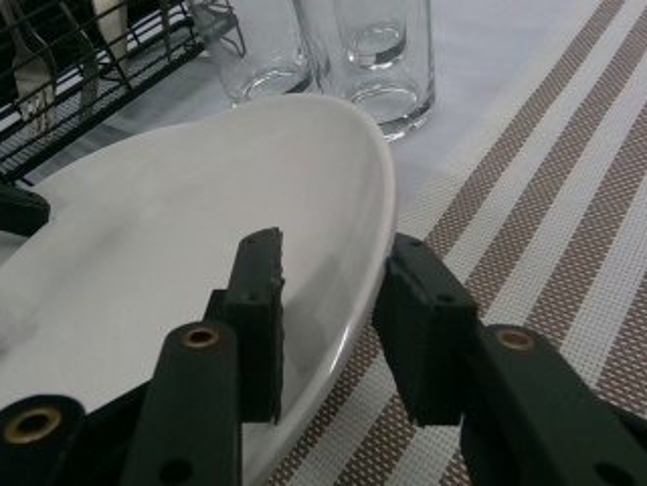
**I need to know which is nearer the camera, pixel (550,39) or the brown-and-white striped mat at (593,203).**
the brown-and-white striped mat at (593,203)

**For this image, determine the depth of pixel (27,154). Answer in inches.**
10.5in

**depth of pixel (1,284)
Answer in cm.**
20.0cm

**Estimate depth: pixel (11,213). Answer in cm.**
20.8cm

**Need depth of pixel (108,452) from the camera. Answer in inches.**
2.3in

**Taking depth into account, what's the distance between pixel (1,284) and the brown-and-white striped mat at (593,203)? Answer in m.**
0.259m

